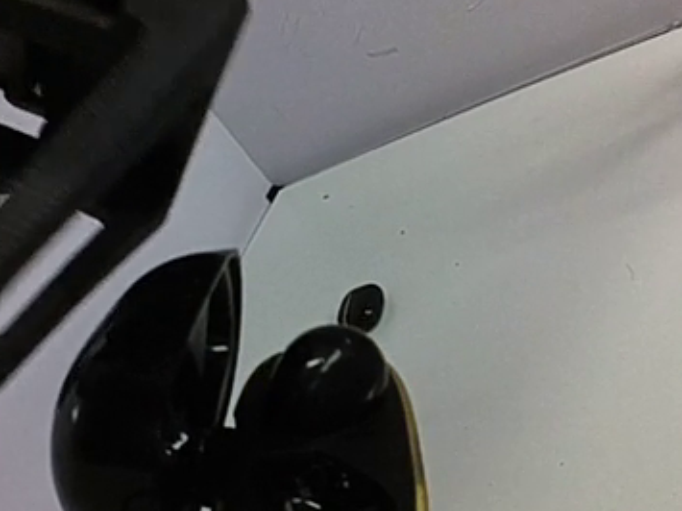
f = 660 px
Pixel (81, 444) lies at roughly 2.5 inches from the camera.
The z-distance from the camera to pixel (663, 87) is 24.0 inches.
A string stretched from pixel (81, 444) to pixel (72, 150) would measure 2.1 inches.
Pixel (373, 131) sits 38.1 inches from the camera.
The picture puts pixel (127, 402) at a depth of 2.6 inches.
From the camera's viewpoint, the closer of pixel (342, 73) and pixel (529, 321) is pixel (529, 321).
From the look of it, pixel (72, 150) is 3.9 inches from the camera.
